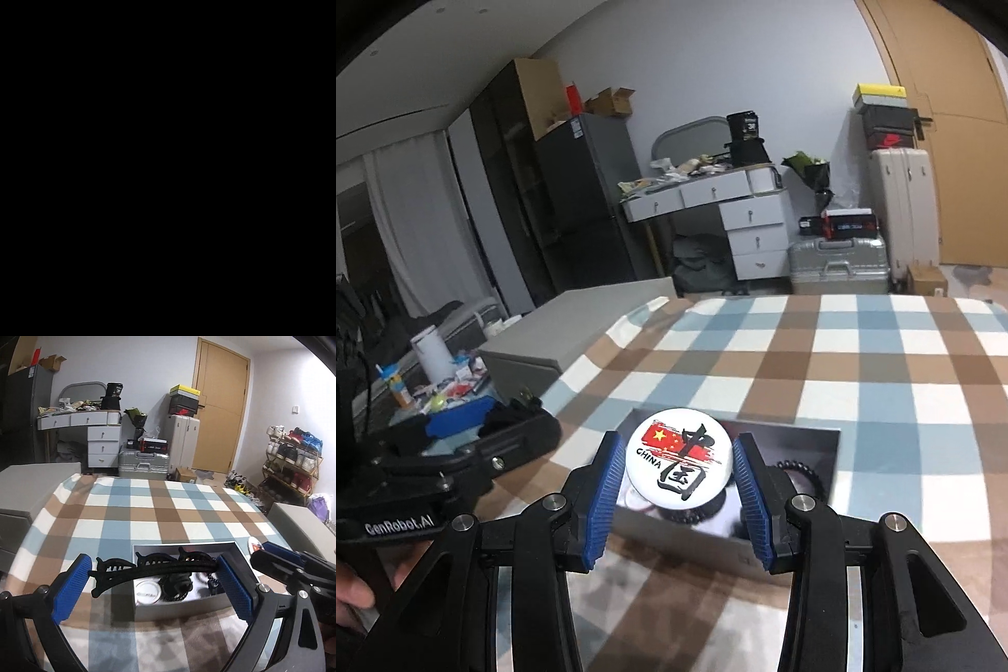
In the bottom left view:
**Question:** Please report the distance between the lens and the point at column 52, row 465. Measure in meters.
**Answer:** 0.492

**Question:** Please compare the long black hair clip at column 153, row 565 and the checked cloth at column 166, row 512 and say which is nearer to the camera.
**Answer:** long black hair clip

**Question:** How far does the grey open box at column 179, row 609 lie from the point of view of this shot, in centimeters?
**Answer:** 16.2

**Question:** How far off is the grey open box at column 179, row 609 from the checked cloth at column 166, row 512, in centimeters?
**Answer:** 28.6

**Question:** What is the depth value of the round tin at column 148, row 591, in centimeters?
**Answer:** 21.7

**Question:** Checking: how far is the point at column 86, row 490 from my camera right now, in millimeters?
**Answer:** 448

